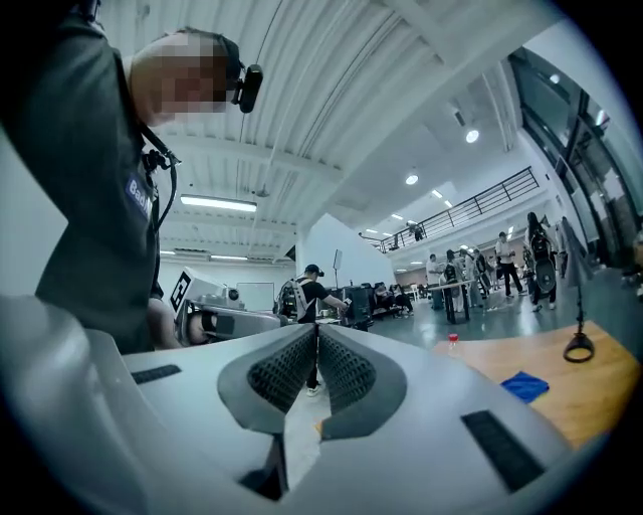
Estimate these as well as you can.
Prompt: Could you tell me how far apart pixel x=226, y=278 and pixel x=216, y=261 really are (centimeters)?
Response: 64

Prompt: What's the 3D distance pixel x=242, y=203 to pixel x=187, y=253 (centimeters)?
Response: 357

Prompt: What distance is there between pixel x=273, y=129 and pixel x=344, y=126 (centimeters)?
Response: 79

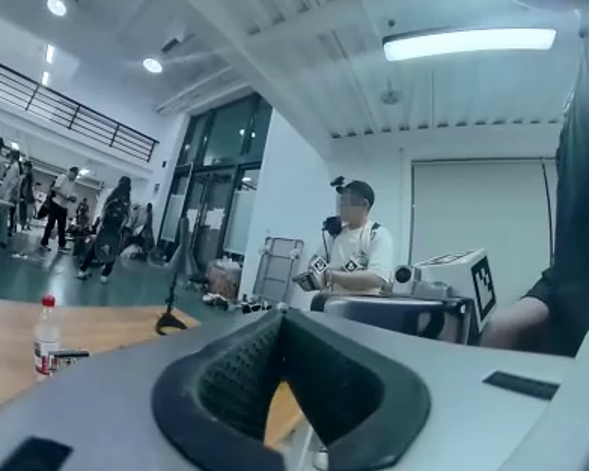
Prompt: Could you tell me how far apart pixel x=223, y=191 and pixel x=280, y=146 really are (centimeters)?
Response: 167

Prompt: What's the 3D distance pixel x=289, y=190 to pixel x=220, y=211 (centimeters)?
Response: 178

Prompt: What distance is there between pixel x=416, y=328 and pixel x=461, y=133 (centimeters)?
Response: 328

